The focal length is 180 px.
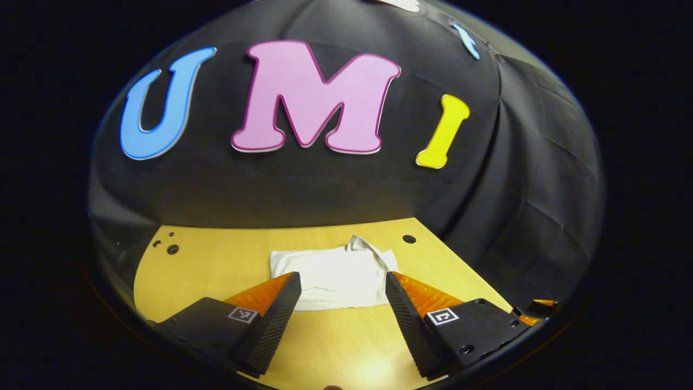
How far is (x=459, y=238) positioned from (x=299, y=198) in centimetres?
77.8

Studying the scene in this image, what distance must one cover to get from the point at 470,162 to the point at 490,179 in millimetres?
151

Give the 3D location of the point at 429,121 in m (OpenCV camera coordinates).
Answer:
(0.230, -0.235, 0.394)

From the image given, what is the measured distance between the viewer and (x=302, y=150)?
375 millimetres

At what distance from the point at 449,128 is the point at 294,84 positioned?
1.443ft

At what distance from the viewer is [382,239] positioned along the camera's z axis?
57.8 cm

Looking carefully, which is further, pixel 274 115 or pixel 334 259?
pixel 334 259

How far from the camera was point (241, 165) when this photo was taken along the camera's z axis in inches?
13.75

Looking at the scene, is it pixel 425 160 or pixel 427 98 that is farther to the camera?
pixel 425 160

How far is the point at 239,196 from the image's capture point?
407mm

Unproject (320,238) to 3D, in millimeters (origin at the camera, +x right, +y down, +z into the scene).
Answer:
(-82, 155, 555)

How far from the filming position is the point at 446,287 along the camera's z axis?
389 mm

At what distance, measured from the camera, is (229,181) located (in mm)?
365

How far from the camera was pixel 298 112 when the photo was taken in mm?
313

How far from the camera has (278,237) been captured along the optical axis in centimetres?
52.8

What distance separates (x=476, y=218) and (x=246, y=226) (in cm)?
95.5

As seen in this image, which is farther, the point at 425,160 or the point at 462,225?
the point at 462,225

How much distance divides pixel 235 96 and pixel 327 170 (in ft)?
0.999

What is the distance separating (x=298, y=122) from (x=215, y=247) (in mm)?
492

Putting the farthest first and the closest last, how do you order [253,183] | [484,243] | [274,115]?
[484,243] > [253,183] > [274,115]

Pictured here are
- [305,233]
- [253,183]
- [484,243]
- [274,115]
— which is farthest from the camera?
[484,243]

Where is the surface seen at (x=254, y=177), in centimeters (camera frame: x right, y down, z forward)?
(-22.5, -5.3, 38.5)

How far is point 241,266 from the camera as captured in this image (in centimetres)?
38.9
